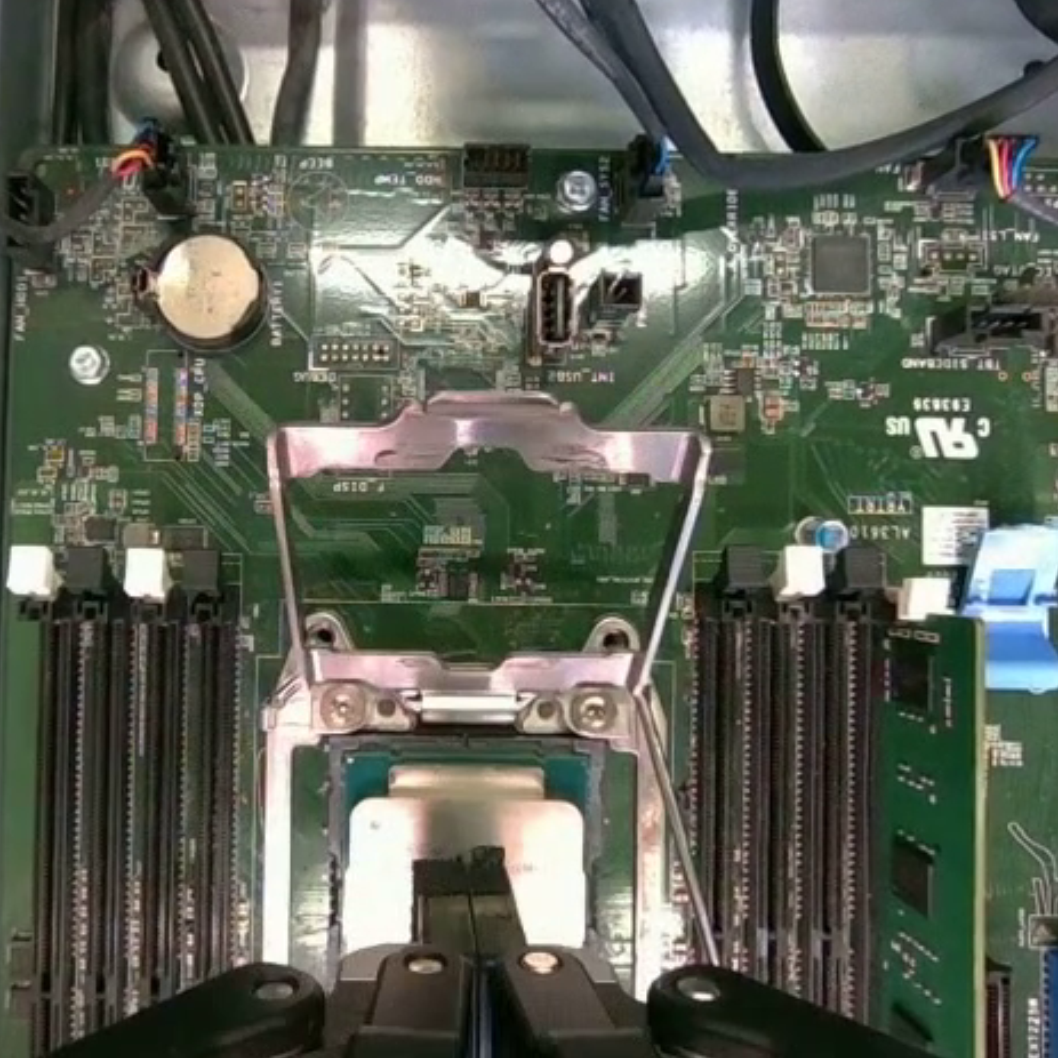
right or left: where does the motherboard @ 284,652 have to go to get to the chip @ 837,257?
A. right
B. left
Answer: A
On screen, is the chip positioned down or up compared with the motherboard @ 284,652?
A. up
B. down
Answer: A
